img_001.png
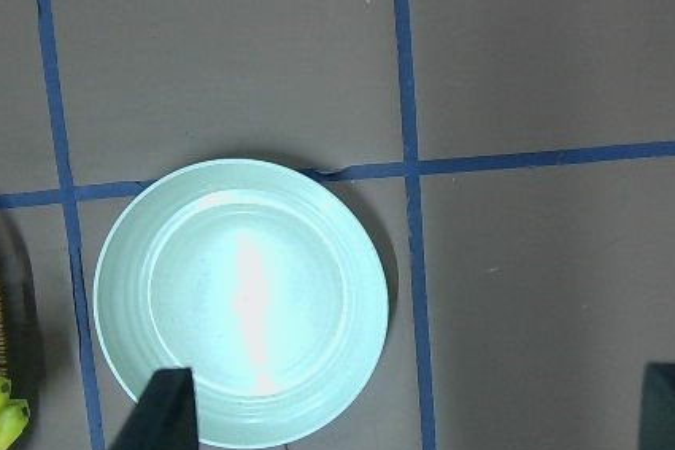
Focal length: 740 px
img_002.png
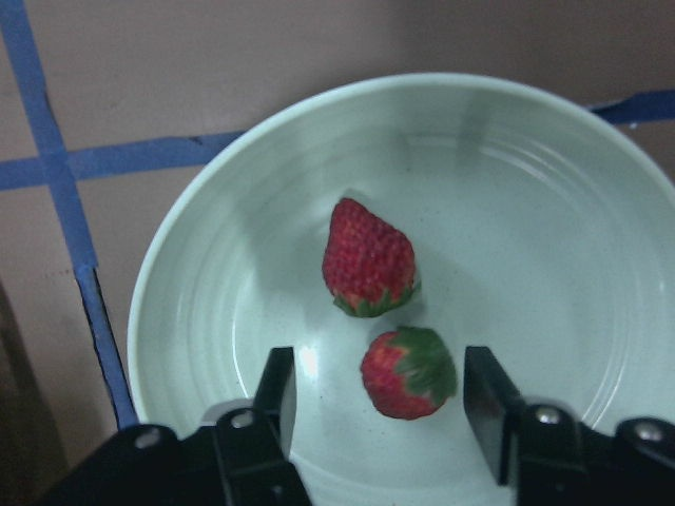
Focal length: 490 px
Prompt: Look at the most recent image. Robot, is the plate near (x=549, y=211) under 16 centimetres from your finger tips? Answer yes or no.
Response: yes

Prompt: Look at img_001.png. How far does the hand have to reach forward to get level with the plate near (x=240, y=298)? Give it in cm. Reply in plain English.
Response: For the fingertips to be even with the plate near (x=240, y=298), the arm must advance 33.8 centimetres.

